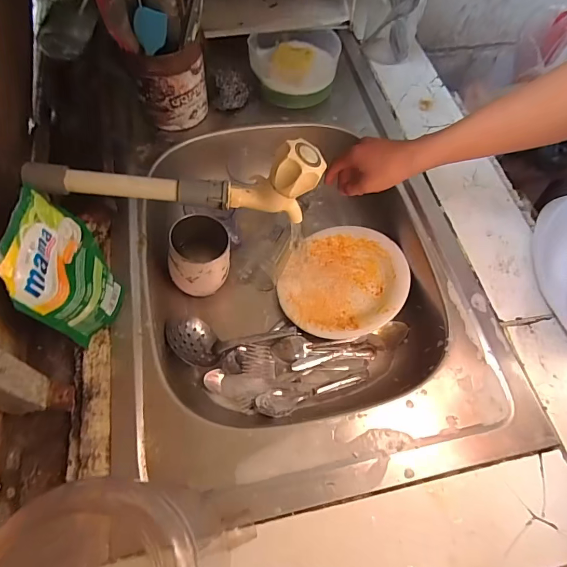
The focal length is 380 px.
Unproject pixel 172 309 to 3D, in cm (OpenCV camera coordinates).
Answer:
(-15.8, 3.7, 54.5)

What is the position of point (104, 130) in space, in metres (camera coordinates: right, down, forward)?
(-0.275, -0.235, 0.589)

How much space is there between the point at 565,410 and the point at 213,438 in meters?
0.394

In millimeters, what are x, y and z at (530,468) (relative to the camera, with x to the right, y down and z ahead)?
(257, 192, 398)

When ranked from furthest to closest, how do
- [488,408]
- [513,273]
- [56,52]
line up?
[56,52], [513,273], [488,408]

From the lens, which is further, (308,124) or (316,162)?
(308,124)

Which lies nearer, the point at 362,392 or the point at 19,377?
the point at 19,377

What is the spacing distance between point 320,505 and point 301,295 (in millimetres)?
296

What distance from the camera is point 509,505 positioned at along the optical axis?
0.383 metres

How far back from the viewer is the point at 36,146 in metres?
0.549

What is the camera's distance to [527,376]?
447 millimetres

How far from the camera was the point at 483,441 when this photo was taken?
0.409m

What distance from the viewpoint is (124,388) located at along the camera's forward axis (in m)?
0.418

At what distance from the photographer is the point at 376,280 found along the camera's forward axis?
0.583 metres

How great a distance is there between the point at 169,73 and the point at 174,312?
33.4cm

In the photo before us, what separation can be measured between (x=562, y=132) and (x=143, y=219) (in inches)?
19.86

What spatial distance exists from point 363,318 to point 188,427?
0.904 feet

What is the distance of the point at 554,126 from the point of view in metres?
0.394

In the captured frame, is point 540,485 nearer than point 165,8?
Yes

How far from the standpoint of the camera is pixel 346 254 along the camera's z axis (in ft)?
2.037

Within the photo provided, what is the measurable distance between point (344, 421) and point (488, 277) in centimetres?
27.5

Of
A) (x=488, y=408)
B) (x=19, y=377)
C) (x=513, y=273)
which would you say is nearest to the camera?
(x=19, y=377)

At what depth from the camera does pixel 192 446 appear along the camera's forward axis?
15.59 inches
